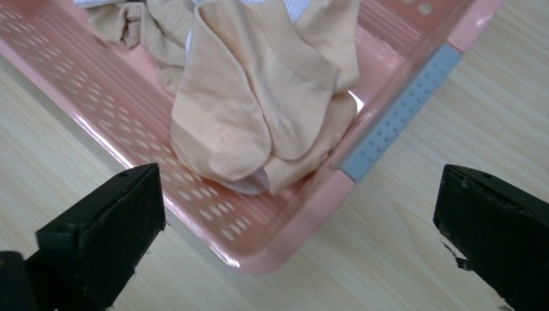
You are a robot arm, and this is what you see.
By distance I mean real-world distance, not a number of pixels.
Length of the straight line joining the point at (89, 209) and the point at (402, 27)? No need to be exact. 23 centimetres
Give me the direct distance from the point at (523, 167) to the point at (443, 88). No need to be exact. 8 centimetres
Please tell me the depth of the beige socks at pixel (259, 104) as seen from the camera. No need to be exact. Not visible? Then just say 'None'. 18 centimetres
